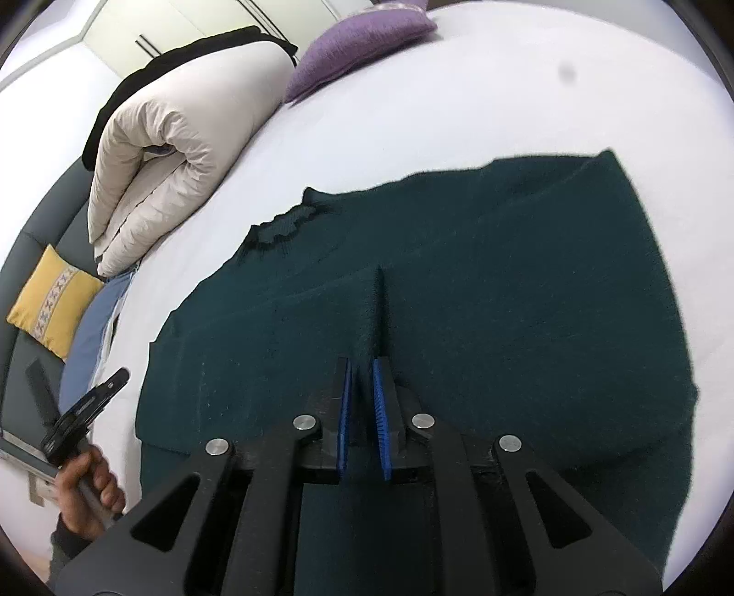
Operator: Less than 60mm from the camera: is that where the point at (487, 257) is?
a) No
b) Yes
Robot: a)
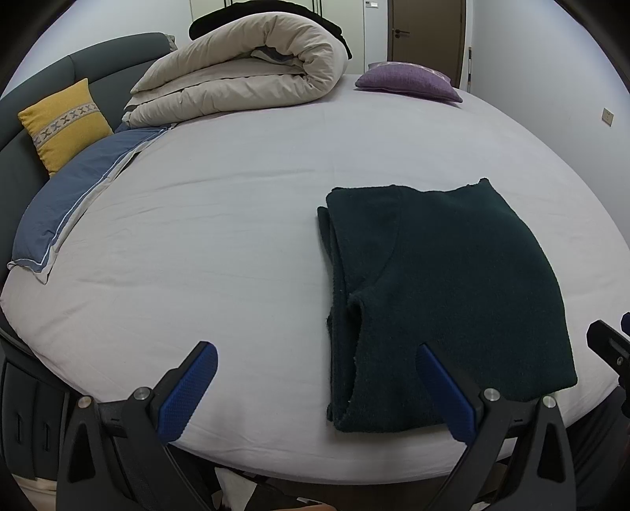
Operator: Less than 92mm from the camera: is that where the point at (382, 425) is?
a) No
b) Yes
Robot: a)
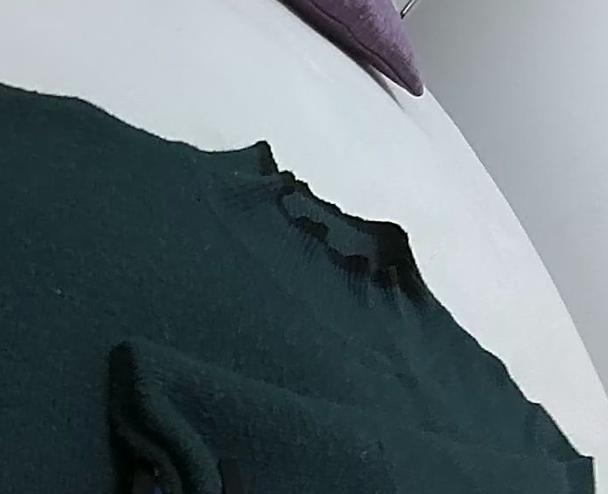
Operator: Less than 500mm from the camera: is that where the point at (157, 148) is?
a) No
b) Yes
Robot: b)
